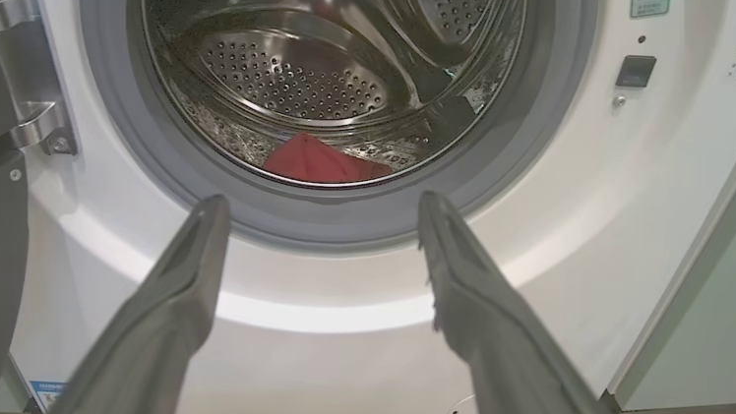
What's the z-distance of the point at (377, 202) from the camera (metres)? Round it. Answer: ~0.42 metres
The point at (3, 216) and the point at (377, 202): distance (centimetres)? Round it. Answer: ~27 centimetres
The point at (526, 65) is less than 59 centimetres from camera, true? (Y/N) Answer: Y
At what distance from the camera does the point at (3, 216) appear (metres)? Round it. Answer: ~0.29 metres
